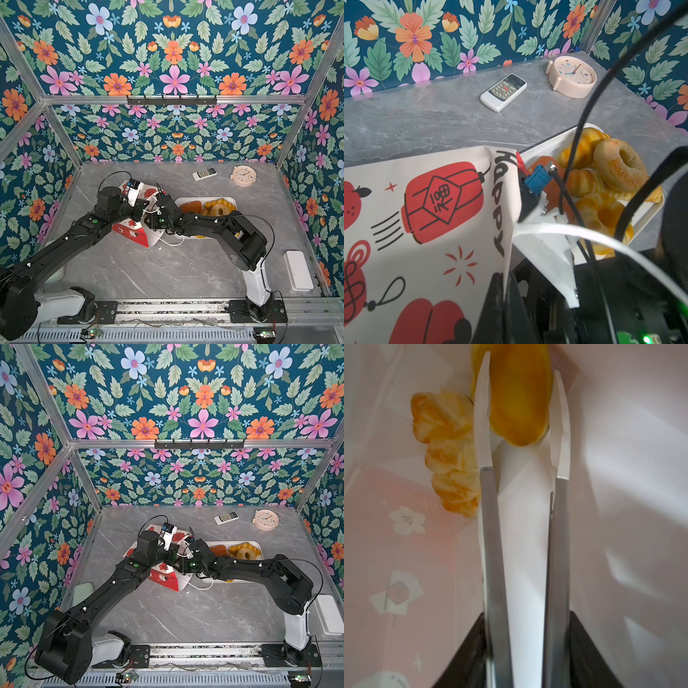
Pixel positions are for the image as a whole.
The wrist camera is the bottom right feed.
What would it take, sideways and vertically, for the arm to point at the twisted pastry at (447, 454)? Roughly is fine.
Left: 8 centimeters / up: 5 centimeters.
Would the twisted pastry at (447, 454) remain out ahead of the end effector after it moves 30 centimeters forward? Yes or no?
No.
